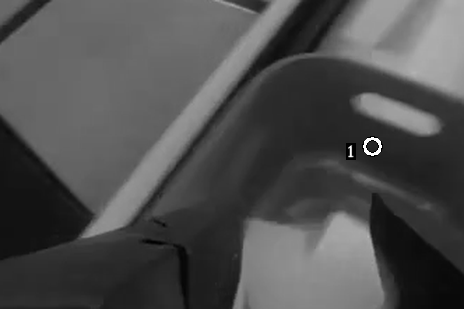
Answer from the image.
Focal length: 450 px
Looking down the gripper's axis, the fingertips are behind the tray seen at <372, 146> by four inches.
